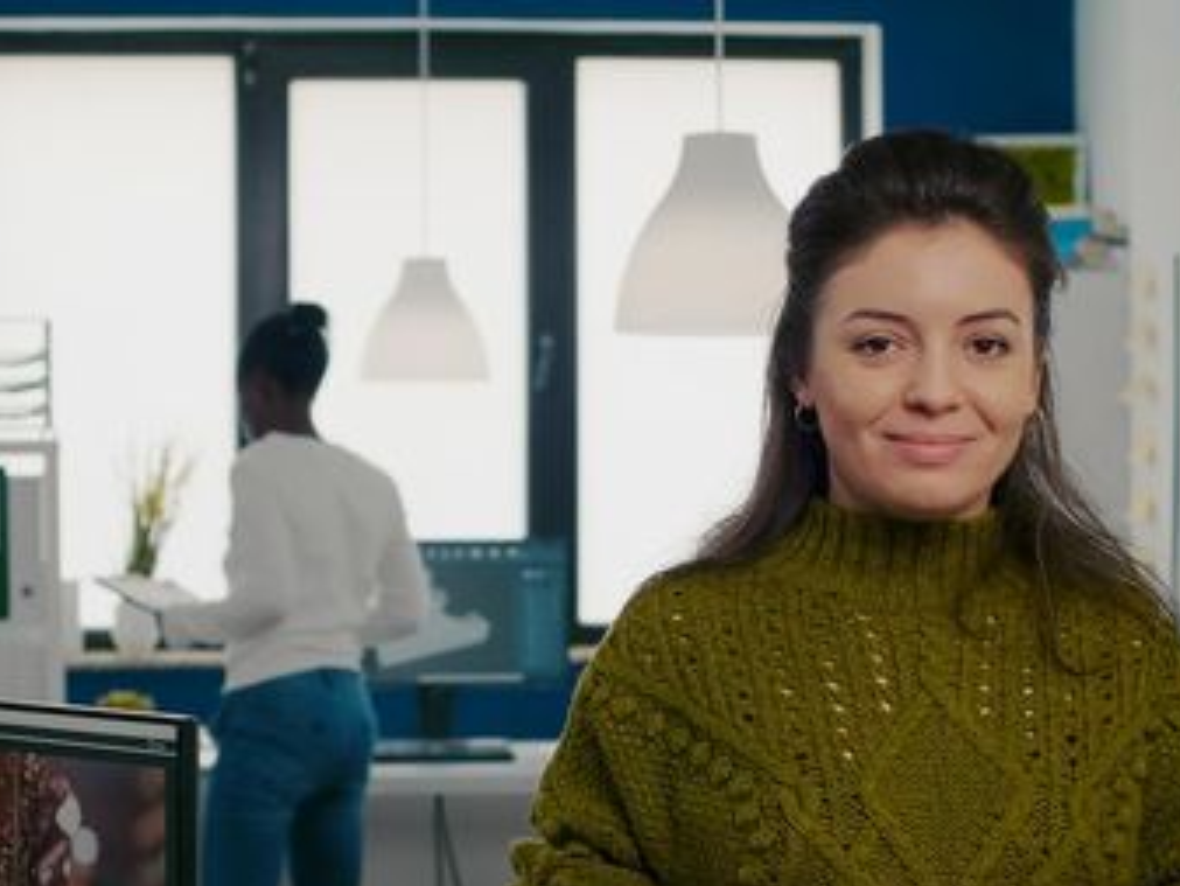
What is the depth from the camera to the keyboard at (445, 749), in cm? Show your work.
Opposite edges: (374, 751), (514, 751)
Real span across the view ≈ 27.2 cm
Apparent span = 514 − 374 = 140 px
Focal length ≈ 2730 px
Depth = focal length × real span / apparent span = 2730 × 27.2 / 140 = 530.4 cm
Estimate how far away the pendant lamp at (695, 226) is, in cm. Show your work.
Opposite edges: (701, 131), (701, 337)
Real span across the view ≈ 29.4 cm
Apparent span = 337 − 131 = 206 px
Depth = focal length × real span / apparent span = 2730 × 29.4 / 206 = 389.6 cm
